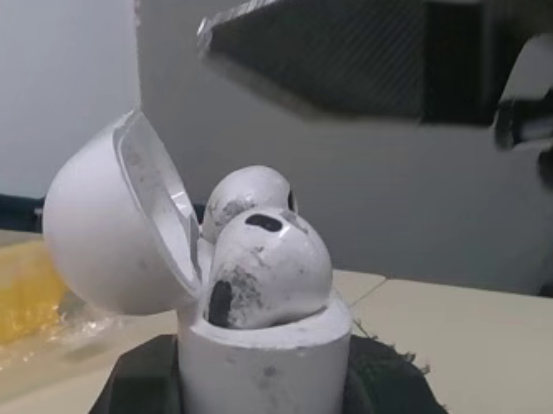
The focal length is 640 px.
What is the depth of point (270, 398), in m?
0.071
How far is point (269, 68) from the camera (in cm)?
11.2
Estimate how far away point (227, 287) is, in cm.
7.1
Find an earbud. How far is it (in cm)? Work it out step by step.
Pixel: (272, 272)
Opposite edges: (269, 207), (269, 327)
Size in the image = 327 - 207 = 120 px
Physical size ~ 1.4 cm
Depth = focal length * physical size / size in the image = 640 * 1.4 / 120 = 7.5 cm
